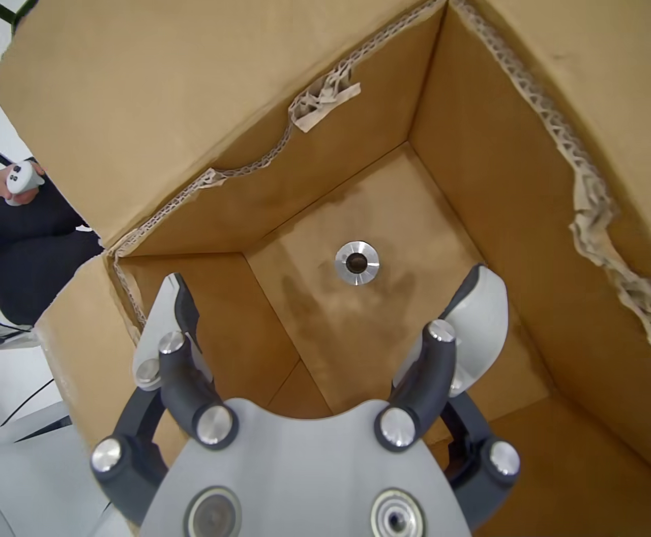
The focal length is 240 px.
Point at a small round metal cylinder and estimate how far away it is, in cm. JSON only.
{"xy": [356, 260], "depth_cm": 21.2}
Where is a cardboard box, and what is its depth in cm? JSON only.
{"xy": [225, 142], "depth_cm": 11.9}
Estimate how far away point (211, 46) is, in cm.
10.5
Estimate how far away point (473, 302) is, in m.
0.085
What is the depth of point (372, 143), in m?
0.199
